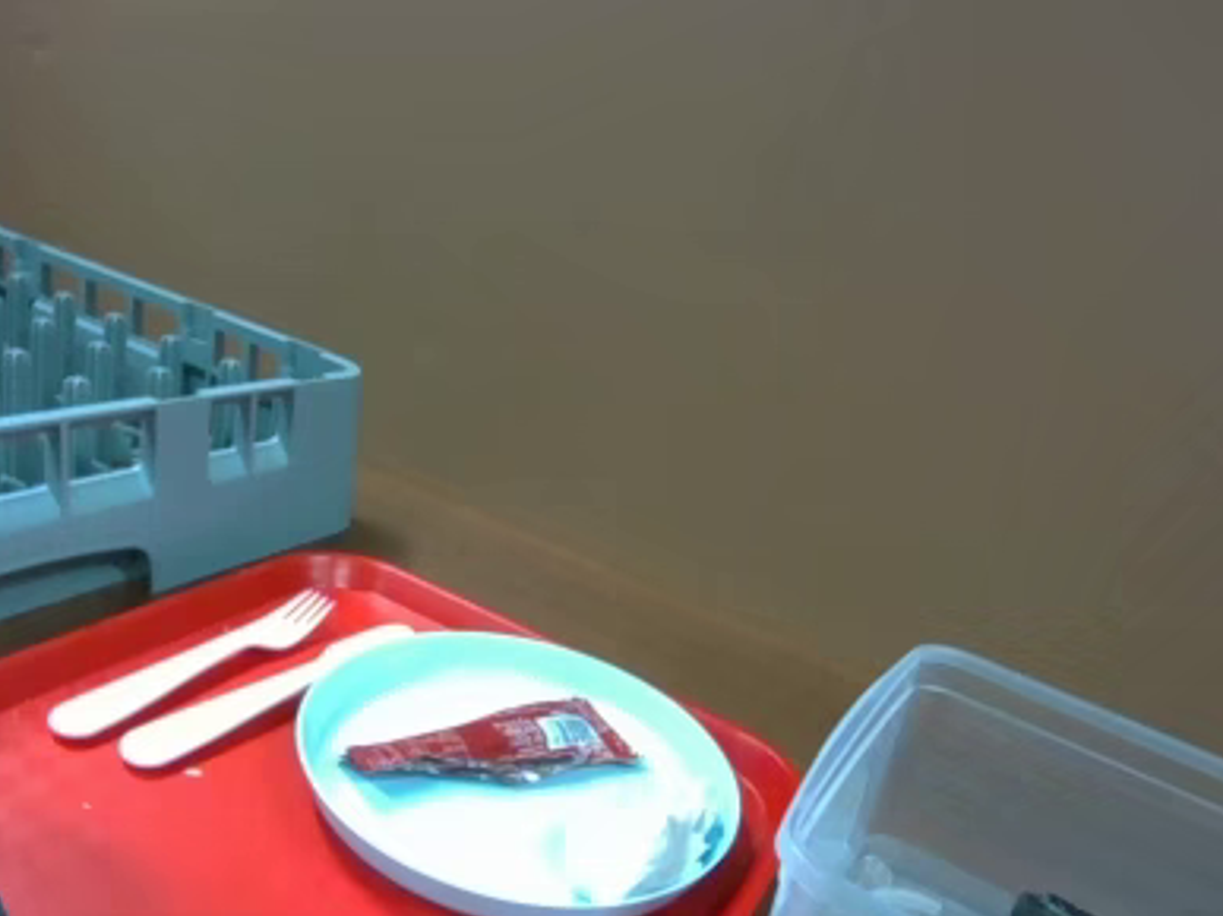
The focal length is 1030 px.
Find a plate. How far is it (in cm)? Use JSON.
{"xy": [526, 854], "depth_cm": 38.7}
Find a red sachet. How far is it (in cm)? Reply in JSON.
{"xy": [538, 740], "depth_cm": 44.1}
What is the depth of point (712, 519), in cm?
63.2
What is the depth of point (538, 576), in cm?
63.6
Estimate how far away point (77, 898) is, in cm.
32.9
